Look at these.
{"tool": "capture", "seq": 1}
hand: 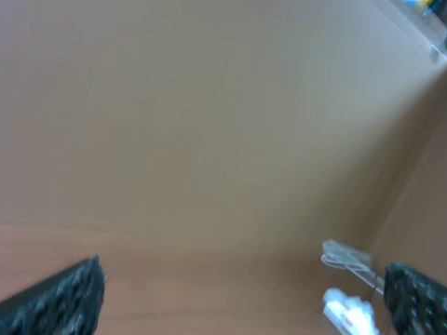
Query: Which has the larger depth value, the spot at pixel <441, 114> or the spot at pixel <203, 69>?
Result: the spot at pixel <441, 114>
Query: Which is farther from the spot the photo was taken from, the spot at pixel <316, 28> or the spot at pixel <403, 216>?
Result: the spot at pixel <403, 216>
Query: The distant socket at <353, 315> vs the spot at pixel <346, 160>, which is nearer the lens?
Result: the distant socket at <353, 315>
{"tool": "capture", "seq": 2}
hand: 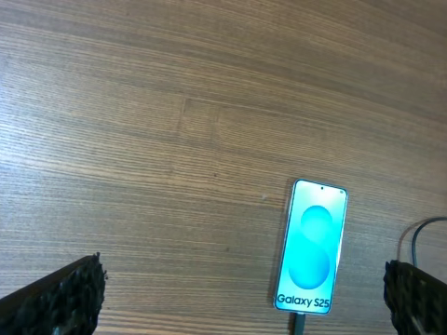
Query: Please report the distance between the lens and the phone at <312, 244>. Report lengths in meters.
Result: about 0.33 m
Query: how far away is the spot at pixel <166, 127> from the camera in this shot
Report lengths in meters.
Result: about 0.32 m
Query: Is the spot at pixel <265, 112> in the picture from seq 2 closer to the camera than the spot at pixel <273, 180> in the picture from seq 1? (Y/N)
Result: Y
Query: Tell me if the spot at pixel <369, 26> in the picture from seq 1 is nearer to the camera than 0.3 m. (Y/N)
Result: N
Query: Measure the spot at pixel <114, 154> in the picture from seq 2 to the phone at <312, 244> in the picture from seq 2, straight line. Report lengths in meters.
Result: about 0.23 m
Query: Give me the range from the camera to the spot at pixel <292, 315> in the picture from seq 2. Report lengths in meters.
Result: about 0.33 m
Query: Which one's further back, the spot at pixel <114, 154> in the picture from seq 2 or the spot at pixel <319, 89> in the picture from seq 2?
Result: the spot at pixel <319, 89> in the picture from seq 2
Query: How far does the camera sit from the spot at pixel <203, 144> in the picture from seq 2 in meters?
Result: about 0.33 m
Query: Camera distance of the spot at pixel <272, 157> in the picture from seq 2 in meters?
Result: about 0.34 m
